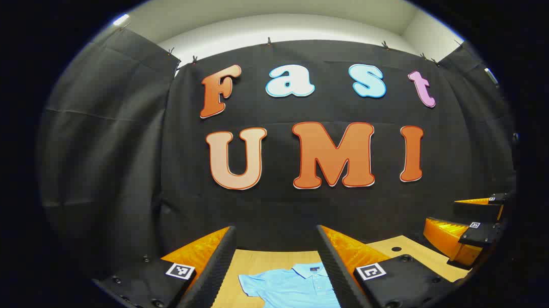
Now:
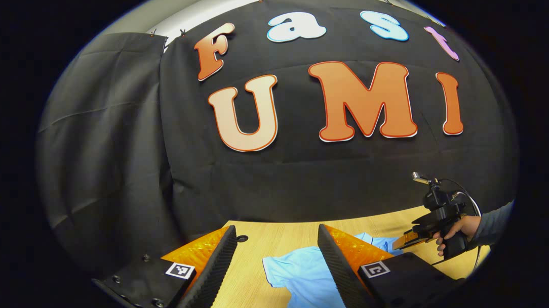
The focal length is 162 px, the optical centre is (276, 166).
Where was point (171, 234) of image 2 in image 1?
[154, 249]
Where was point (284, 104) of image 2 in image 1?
[269, 154]
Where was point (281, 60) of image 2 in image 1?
[273, 115]
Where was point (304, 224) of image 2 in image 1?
[273, 253]
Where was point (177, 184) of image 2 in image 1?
[164, 206]
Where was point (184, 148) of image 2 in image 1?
[178, 176]
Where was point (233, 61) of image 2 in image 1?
[233, 106]
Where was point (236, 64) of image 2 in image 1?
[236, 111]
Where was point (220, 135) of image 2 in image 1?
[211, 172]
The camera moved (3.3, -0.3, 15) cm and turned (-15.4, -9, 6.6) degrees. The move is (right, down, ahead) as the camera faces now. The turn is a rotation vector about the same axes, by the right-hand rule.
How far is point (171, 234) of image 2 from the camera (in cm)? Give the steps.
In image 1: (154, 249)
Lens distortion: too large to triangulate
Depth ≈ 64.1 cm
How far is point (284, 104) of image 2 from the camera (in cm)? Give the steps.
In image 1: (269, 154)
Lens distortion: too large to triangulate
Depth ≈ 54.4 cm
